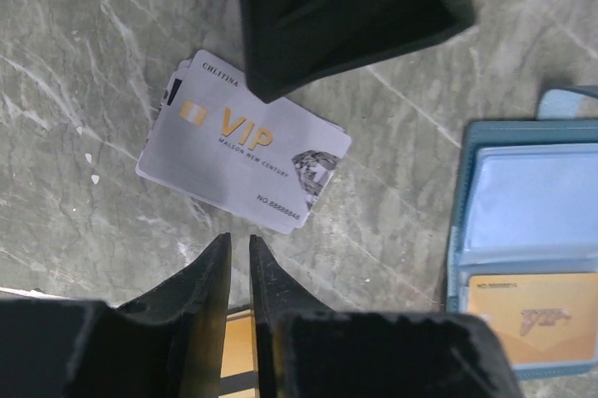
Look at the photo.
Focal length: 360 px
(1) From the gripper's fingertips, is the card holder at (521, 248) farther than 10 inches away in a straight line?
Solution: No.
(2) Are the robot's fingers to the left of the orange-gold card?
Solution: Yes.
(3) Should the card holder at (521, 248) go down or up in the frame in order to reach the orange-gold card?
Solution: down
